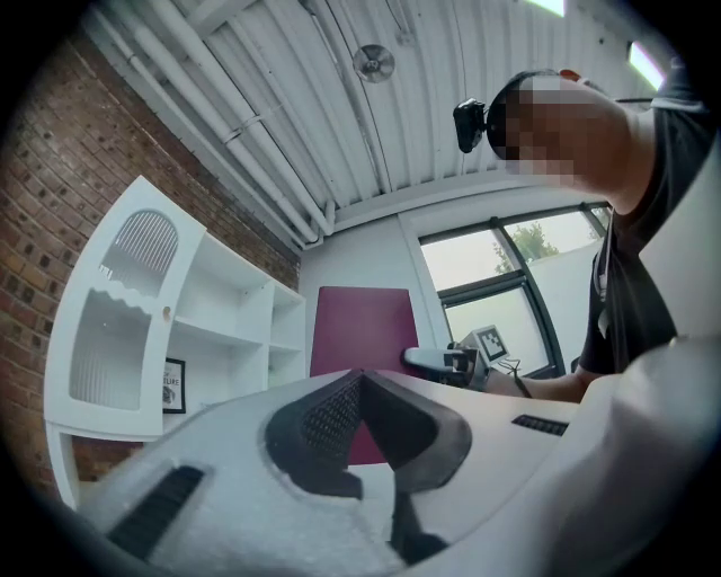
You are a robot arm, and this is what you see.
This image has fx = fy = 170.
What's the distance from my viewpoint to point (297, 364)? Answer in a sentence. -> From the look of it, point (297, 364) is 87.9 cm from the camera.
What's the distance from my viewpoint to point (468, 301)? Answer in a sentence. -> From the look of it, point (468, 301) is 131.0 cm from the camera.
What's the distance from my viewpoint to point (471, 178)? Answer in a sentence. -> From the look of it, point (471, 178) is 130.5 cm from the camera.
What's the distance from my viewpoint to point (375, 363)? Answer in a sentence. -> From the look of it, point (375, 363) is 23.2 cm from the camera.
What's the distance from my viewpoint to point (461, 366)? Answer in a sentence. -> From the look of it, point (461, 366) is 22.0 cm from the camera.
